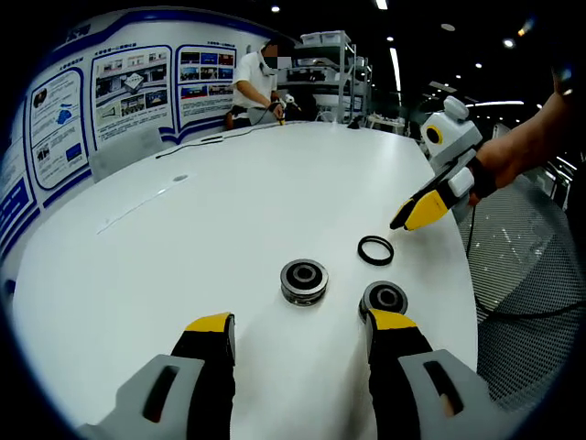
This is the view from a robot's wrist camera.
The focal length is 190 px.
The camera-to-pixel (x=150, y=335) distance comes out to 4.6 inches.
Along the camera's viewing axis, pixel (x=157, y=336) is 4.6 inches out.
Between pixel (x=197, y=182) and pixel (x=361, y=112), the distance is 139.8 inches.
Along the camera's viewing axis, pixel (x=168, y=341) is 4.6 inches out.
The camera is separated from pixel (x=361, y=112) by 117.8 inches.
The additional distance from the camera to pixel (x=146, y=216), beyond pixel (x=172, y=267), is 3.4 inches.
